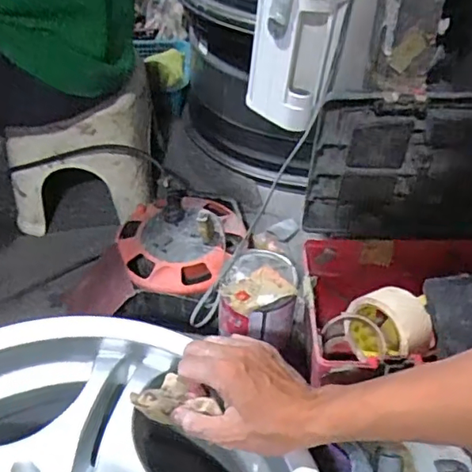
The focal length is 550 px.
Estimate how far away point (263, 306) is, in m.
0.691
